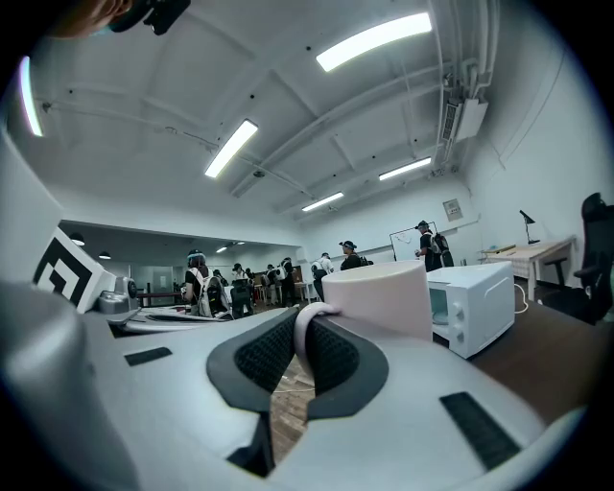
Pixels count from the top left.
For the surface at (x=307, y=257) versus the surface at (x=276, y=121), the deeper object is the surface at (x=307, y=257).
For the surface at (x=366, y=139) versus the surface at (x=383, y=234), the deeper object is the surface at (x=383, y=234).
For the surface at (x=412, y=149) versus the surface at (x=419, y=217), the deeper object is the surface at (x=419, y=217).
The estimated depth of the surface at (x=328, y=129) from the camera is 2.13 m.
